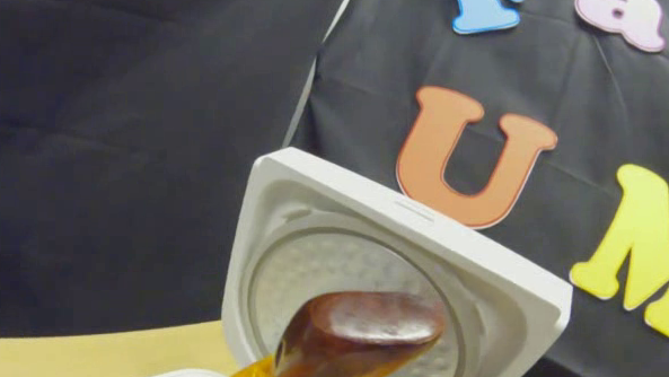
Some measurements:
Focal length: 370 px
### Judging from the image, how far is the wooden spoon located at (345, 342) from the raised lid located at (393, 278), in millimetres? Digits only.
142

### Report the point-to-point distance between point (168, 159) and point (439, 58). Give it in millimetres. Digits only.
749

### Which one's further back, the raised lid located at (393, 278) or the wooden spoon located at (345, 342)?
raised lid

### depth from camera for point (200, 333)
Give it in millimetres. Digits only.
544

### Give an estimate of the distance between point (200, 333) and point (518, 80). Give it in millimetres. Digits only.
845

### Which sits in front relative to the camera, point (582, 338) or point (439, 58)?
point (582, 338)

